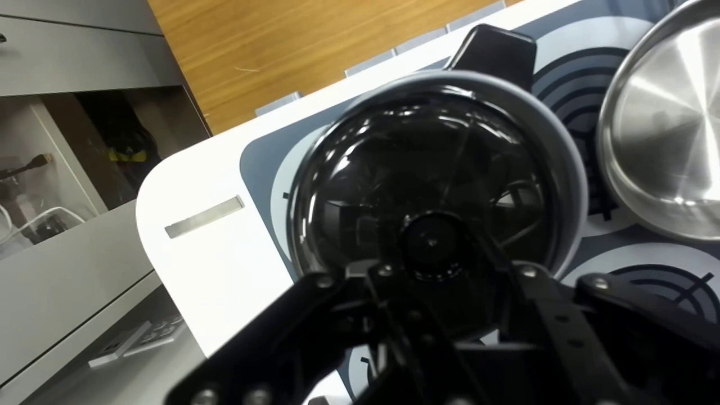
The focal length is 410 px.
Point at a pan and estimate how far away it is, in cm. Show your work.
Position in the image: (669, 129)
Edges: (657, 22), (657, 230)
Apparent span = 230 − 22 = 208 px
True span ≈ 9.7 cm
Depth = focal length × true span ÷ apparent span = 410 × 9.7 ÷ 208 = 19.1 cm
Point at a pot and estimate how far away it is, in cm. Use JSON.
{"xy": [568, 169], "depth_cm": 16.0}
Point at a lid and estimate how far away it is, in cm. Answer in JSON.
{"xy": [411, 157], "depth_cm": 16.3}
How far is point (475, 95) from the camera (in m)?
0.159
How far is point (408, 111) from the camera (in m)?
0.162
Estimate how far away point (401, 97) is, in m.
0.162
